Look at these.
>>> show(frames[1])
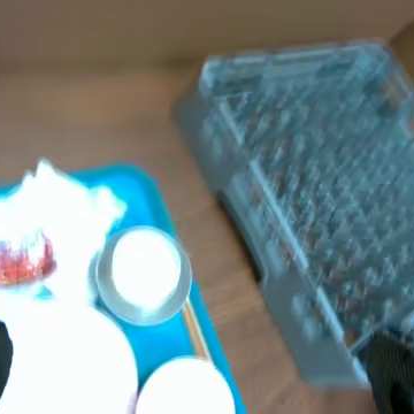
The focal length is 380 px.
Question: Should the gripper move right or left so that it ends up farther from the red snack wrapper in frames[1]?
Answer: Right.

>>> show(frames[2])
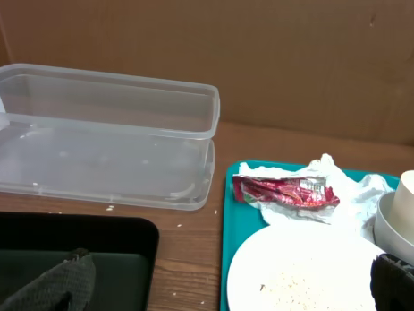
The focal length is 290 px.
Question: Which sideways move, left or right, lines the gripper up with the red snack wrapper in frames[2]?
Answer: Right.

